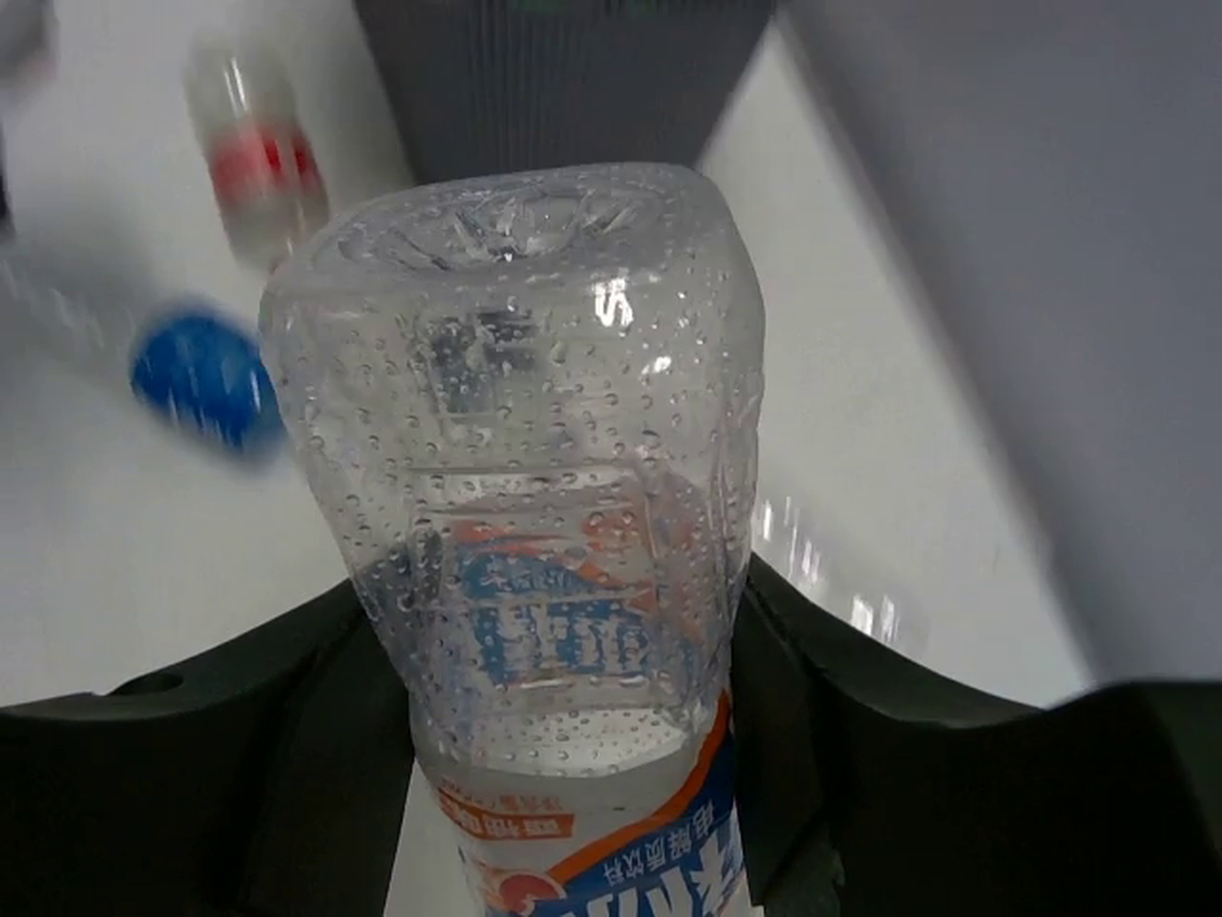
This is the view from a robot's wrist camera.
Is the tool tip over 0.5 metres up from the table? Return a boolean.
False
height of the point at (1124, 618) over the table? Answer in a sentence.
Measured up from the table, the point at (1124, 618) is at 0.025 metres.
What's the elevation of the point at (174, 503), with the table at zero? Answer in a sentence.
The point at (174, 503) is 0.000 metres above the table.
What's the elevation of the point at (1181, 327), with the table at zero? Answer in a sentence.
Relative to the table, the height of the point at (1181, 327) is 0.151 metres.
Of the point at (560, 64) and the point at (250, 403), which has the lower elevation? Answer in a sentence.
Of the point at (560, 64) and the point at (250, 403), the point at (250, 403) is lower.
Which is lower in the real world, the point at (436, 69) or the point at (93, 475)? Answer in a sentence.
The one that's lower is the point at (93, 475).
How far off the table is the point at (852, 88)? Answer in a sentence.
The point at (852, 88) is 0.025 metres above the table.
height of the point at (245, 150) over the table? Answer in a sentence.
Relative to the table, the height of the point at (245, 150) is 0.054 metres.
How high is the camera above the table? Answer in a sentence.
The lens's height over the table is 0.456 metres.
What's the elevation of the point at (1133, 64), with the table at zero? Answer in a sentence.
Measured up from the table, the point at (1133, 64) is at 0.195 metres.
